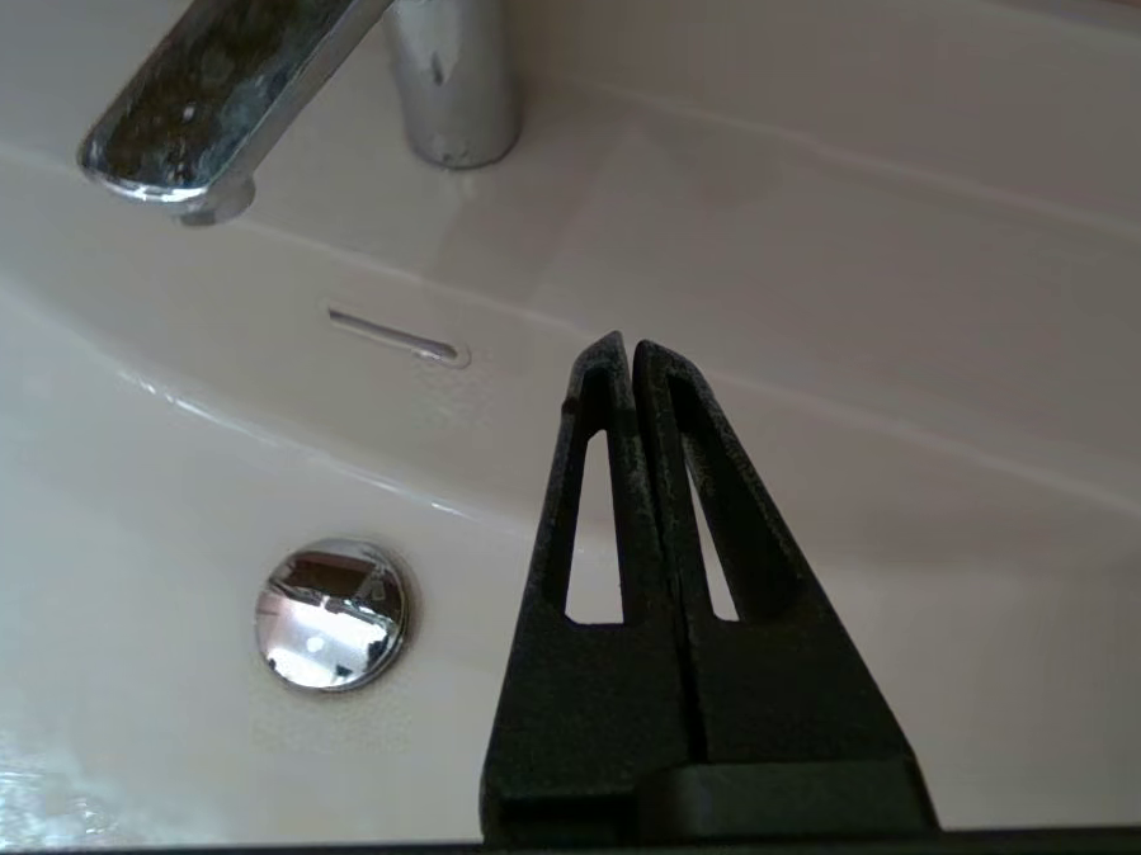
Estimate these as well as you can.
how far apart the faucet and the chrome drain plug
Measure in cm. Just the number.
23.7
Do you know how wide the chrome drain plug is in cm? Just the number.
6.8
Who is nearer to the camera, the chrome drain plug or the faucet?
faucet
